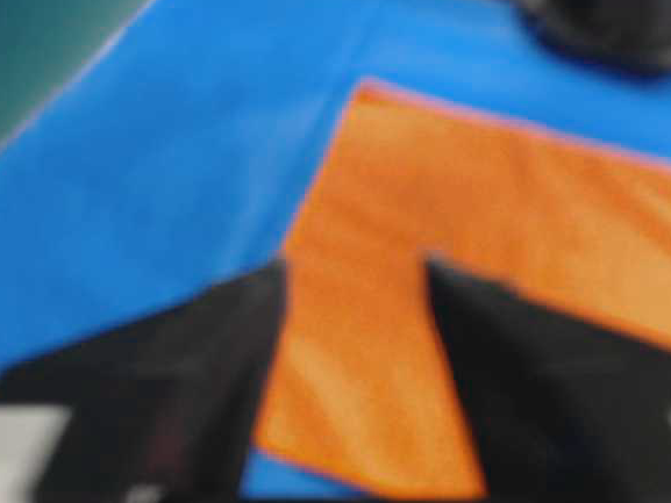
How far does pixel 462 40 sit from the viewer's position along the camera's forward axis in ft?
1.969

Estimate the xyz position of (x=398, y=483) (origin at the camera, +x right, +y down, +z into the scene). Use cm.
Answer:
(2.9, 10.7, 34.2)

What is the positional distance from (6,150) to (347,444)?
0.916ft

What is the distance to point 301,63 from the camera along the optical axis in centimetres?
55.4

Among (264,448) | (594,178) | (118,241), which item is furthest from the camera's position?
(594,178)

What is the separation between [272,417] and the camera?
35.6 cm

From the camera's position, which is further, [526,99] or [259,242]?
[526,99]

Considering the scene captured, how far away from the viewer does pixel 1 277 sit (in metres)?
0.390

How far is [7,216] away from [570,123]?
0.388m

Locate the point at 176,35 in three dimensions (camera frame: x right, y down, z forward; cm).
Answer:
(-12.1, -16.5, 56.0)

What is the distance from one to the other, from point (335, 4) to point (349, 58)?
76 millimetres

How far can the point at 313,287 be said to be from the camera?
0.412 m

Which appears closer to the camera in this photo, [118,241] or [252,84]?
[118,241]

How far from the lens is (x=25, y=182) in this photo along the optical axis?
0.438 meters

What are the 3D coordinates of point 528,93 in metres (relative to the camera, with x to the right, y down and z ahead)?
(0.147, -0.120, 0.563)

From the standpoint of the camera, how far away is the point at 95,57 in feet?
1.729

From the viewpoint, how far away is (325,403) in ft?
1.198

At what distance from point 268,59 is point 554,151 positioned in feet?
0.719

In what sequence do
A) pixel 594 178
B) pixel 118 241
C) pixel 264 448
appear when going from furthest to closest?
pixel 594 178
pixel 118 241
pixel 264 448

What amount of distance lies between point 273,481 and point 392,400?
7.2cm

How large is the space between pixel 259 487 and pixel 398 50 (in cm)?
37.1

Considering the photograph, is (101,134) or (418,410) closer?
(418,410)

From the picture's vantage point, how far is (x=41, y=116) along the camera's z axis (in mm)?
479
